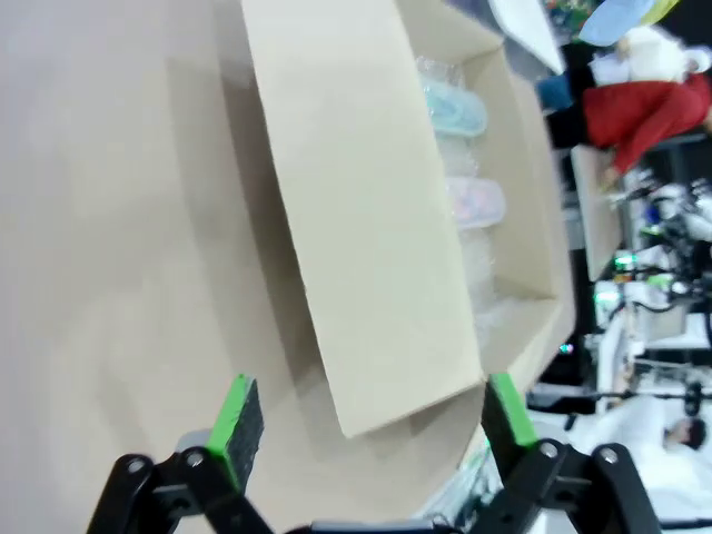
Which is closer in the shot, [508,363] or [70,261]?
[70,261]

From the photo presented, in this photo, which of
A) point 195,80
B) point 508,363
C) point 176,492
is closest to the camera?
point 176,492

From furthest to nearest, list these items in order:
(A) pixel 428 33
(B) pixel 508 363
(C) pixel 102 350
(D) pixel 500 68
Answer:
(D) pixel 500 68
(A) pixel 428 33
(B) pixel 508 363
(C) pixel 102 350

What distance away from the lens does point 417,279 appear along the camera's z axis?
0.947ft

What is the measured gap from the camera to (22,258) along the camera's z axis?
6.90 inches

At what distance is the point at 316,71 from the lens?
0.26 m

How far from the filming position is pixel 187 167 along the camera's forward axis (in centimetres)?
25.8

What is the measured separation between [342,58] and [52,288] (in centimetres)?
24.7

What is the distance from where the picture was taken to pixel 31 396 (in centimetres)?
17.1

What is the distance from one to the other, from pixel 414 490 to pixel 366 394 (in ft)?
0.72

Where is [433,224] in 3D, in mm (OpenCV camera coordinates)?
(57, -36, 293)

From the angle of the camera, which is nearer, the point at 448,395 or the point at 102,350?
the point at 102,350

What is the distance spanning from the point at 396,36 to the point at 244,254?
0.681 feet

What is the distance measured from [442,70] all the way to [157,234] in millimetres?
416

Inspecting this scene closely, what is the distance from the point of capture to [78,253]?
0.20m

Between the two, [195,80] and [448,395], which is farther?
[448,395]

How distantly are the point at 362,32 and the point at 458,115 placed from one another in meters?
0.22

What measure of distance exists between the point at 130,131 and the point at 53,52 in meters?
0.09

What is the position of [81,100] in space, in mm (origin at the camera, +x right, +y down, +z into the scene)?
(-178, -112, 201)

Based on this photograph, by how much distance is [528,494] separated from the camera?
7.9 cm

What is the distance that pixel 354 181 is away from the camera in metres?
0.27

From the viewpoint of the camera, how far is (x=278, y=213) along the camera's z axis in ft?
1.02

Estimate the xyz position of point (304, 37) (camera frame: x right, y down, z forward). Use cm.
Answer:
(-3.7, -17.0, 25.5)
